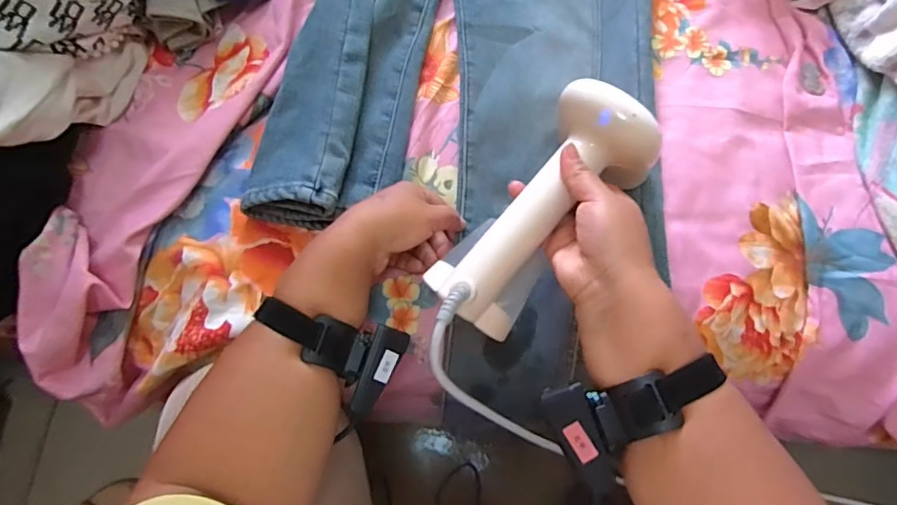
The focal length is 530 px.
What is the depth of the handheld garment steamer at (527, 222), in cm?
42.9
